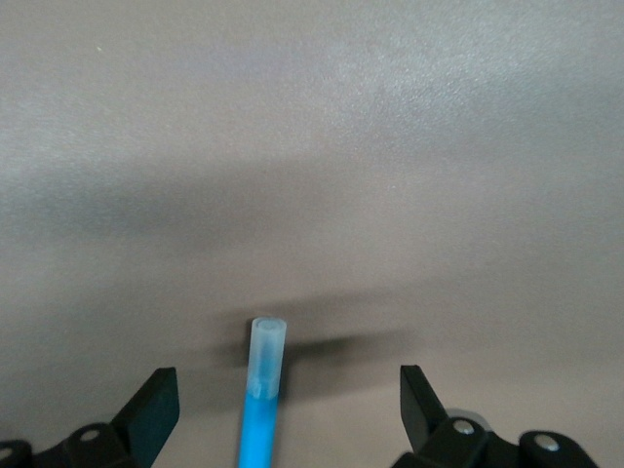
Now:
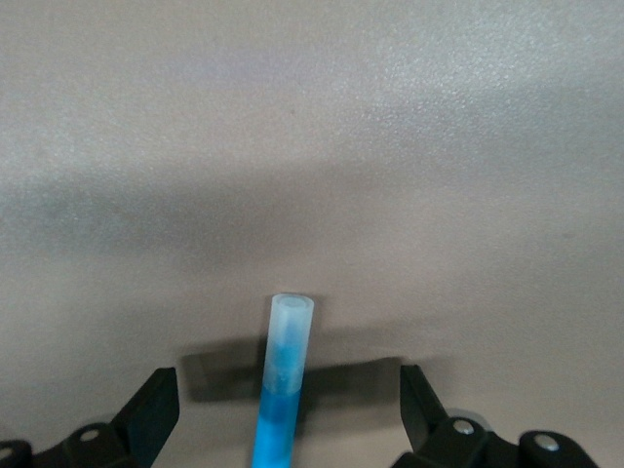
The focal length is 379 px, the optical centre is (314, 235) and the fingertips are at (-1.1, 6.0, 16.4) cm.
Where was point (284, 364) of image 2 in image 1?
[263, 376]
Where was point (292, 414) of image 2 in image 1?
[272, 415]
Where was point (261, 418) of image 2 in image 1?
[246, 419]
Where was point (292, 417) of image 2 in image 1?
[272, 417]
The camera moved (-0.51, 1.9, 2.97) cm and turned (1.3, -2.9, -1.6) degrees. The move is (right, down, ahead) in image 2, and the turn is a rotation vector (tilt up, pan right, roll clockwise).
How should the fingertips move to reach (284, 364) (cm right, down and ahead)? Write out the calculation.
Same point in image 1: (263, 376)
Lens distortion: small
With the camera's turn undone = (263, 376) rotated by (-1.3, 2.9, 1.6) degrees = (278, 384)
Disparity in y = 384 - 364 = 20 px
Pixels from centre = 384 - 235 = 149 px
Depth = (focal length * move down - pixels from centre * move ahead) / disparity = (379 * 1.9 - 149 * 2.97) / 20 = (720.1 - 442.53) / 20 = 277.57 / 20 = 13.9 cm
Right of the camera = (x - centre x) * depth / focal length = (284 - 314) * 13.9 / 379 = -1.1 cm
Down from the camera = (y - centre y) * depth / focal length = (364 - 235) * 13.9 / 379 = 4.7 cm
From the fingertips = (right, down, depth) - fingertips = (-1.1, 4.7, 13.9) - (-1.1, 6.0, 16.4) = (0.0, -1.3, -2.5) cm
Would closing now pinch that exact spot? maybe
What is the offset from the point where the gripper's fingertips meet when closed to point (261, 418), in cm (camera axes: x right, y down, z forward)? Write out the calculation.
Same point in image 1: (246, 419)
Lens distortion: small
With the camera's turn undone = (246, 419) rotated by (-1.3, 2.9, 1.6) degrees = (260, 426)
Disparity in y = 426 - 418 = 8 px, too small to triangulate
Depth ~ 14.5 cm
Right of the camera = (x - centre x) * depth / focal length = (261 - 314) * 14.5 / 379 = -2.0 cm
Down from the camera = (y - centre y) * depth / focal length = (418 - 235) * 14.5 / 379 = 7.0 cm
From the fingertips = (right, down, depth) - fingertips = (-2.0, 7.0, 14.5) - (-1.1, 6.0, 16.4) = (-0.9, 1.0, -1.9) cm
Would closing now pinch that exact spot? yes
